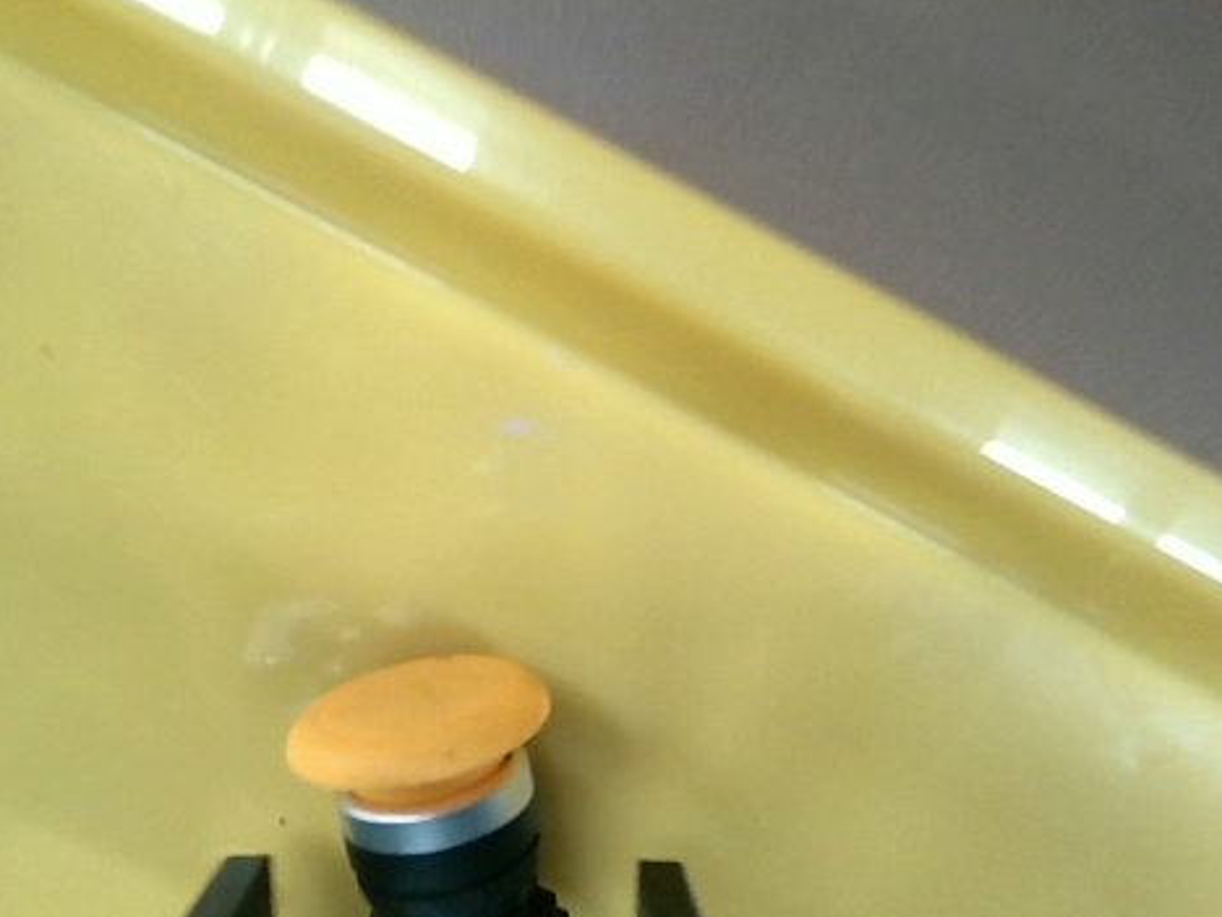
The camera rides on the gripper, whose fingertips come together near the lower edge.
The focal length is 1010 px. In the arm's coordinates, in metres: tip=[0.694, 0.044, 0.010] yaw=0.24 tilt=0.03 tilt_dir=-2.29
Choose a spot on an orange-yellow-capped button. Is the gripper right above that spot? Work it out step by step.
Orange-yellow-capped button: at (429, 790)
Spot straight below the gripper: (459, 910)
Gap right in the picture ≈ -0.003 m
Gap up in the picture ≈ 0.026 m
Picture right, in the arm's axes = (cos(yaw), sin(yaw)) = (cos(0.24), sin(0.24)) = (0.971, 0.238)
Picture up, in the arm's axes = (-sin(yaw), cos(yaw)) = (-0.238, 0.971)
Move = gap right · picture right + gap up · picture up = -0.003 · (0.971, 0.238) + 0.026 · (-0.238, 0.971) = (-0.009, 0.025) m
New position = tip + move = (0.694, 0.044) + (-0.009, 0.025) = (0.685, 0.069) m
Length of the move = √((-0.009)² + 0.025²) = 0.027 m
Lined up (within 0.02 m)? 0.027 ≥ 0.02, so no
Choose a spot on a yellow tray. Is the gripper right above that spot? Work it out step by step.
Yellow tray: at (77, 434)
Spot straight below the gripper: (459, 910)
Gap right in the picture ≈ -0.062 m
Gap up in the picture ≈ 0.077 m
Picture right, in the arm's axes = (cos(yaw), sin(yaw)) = (cos(0.24), sin(0.24)) = (0.971, 0.238)
Picture up, in the arm's axes = (-sin(yaw), cos(yaw)) = (-0.238, 0.971)
Move = gap right · picture right + gap up · picture up = -0.062 · (0.971, 0.238) + 0.077 · (-0.238, 0.971) = (-0.079, 0.060) m
New position = tip + move = (0.694, 0.044) + (-0.079, 0.060) = (0.615, 0.104) m
Length of the move = √((-0.079)² + 0.060²) = 0.099 m
Lined up (within 0.02 m)? 0.099 ≥ 0.02, so no
